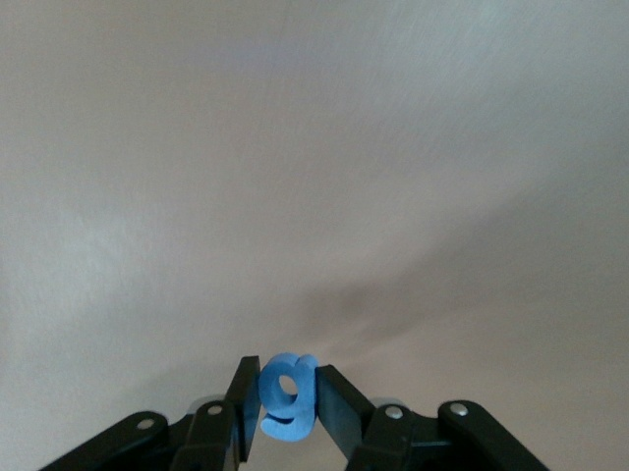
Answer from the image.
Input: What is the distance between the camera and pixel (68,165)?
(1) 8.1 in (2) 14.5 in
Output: (1)
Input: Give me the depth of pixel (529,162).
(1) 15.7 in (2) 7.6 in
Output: (2)
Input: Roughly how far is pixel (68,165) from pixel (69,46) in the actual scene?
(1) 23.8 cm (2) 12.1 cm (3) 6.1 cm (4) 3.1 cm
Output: (3)
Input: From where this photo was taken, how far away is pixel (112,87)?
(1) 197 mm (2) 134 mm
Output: (1)
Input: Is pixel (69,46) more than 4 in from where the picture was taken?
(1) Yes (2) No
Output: (1)
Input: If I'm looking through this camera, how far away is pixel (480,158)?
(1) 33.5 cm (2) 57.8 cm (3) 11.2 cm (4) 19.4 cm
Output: (4)
